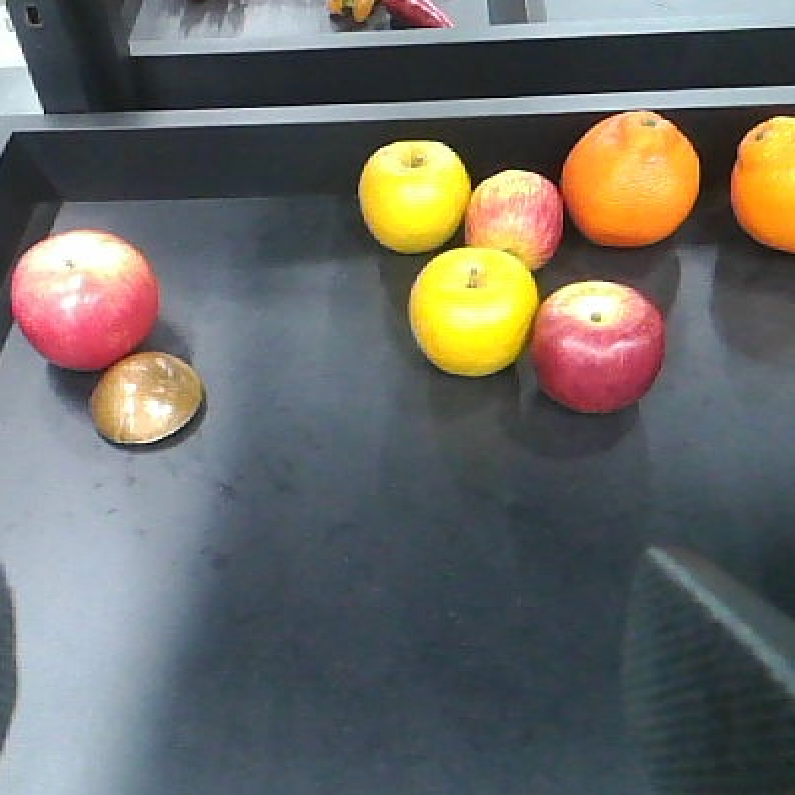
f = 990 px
Operator: A vertical line starts at the photo's centre and slides sideways. To reach a side edge without ever crossing the dark red apple, which way should it slide, right or left? Format: JSON
Robot: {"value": "right"}
Operator: Which vertical rule-of-thirds line is the dark red apple farther from: right or left? Format: JSON
Robot: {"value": "right"}
